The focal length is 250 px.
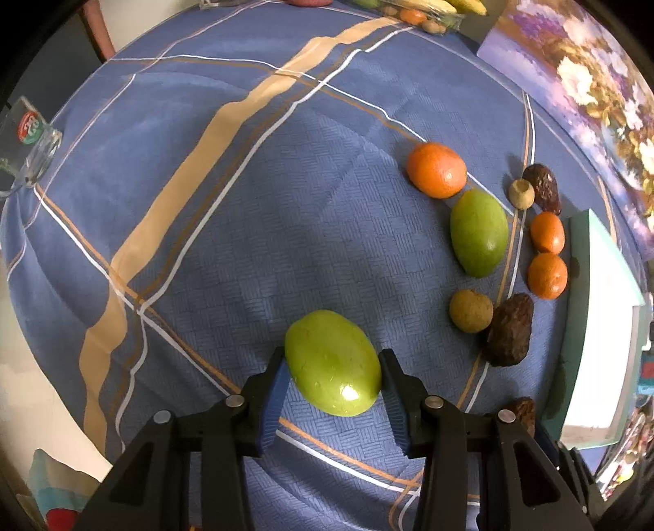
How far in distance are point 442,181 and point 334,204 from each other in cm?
6.3

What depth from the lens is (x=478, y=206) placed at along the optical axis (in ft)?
0.380

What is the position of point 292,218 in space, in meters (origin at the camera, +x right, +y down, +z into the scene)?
(-0.020, -0.037, 0.130)

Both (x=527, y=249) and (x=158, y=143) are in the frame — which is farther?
(x=527, y=249)

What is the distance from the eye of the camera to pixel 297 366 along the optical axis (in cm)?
9.6

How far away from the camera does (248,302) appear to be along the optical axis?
122 mm

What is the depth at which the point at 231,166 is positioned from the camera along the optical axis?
13.1cm

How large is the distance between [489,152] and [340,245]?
0.159m

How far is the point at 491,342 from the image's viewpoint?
116 millimetres

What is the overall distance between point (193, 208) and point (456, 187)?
153mm

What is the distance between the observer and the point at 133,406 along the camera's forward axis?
4.06 inches

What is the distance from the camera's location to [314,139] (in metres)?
0.139

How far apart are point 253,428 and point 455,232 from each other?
5.28 inches

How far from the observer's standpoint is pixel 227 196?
5.05 inches

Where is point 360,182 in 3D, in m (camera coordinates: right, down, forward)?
(0.018, -0.062, 0.139)

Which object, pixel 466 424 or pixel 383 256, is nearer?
pixel 466 424
